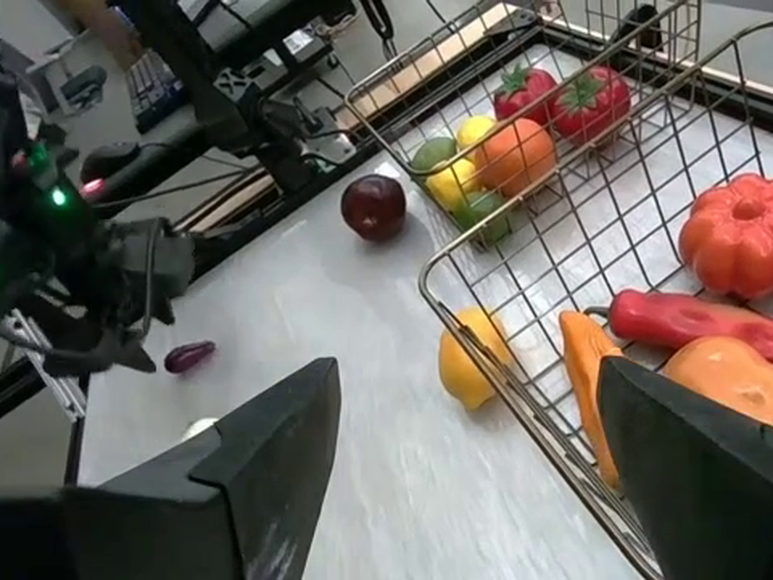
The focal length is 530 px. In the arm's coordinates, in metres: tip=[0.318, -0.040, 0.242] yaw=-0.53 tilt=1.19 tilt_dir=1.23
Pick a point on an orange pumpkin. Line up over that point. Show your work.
Orange pumpkin: at (751, 234)
Spot straight below the gripper: below the image
Gap right in the image ≈ 0.125 m
Gap up in the image ≈ 0.183 m
Image right, in the arm's axes = (cos(yaw), sin(yaw)) = (cos(-0.53), sin(-0.53)) = (0.863, -0.506)
Image up, in the arm's axes = (-sin(yaw), cos(yaw)) = (0.506, 0.863)
Move = gap right × image right + gap up × image up = 0.125 × (0.863, -0.506) + 0.183 × (0.506, 0.863) = (0.200, 0.095) m
New position = tip + move = (0.318, -0.040) + (0.200, 0.095) = (0.518, 0.055) m
Distance to move = √(0.200² + 0.095²) = 0.221 m
Already lined up (within 0.02 m)? 0.221 ≥ 0.02, so no
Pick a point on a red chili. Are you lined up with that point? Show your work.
Red chili: at (706, 327)
Spot straight below the gripper: below the image
Gap right in the image ≈ 0.084 m
Gap up in the image ≈ 0.148 m
Image right, in the arm's axes = (cos(yaw), sin(yaw)) = (cos(-0.53), sin(-0.53)) = (0.863, -0.506)
Image up, in the arm's axes = (-sin(yaw), cos(yaw)) = (0.506, 0.863)
Move = gap right × image right + gap up × image up = 0.084 × (0.863, -0.506) + 0.148 × (0.506, 0.863) = (0.147, 0.085) m
New position = tip + move = (0.318, -0.040) + (0.147, 0.085) = (0.465, 0.045) m
Distance to move = √(0.147² + 0.085²) = 0.170 m
Lined up (within 0.02 m)? 0.170 ≥ 0.02, so no
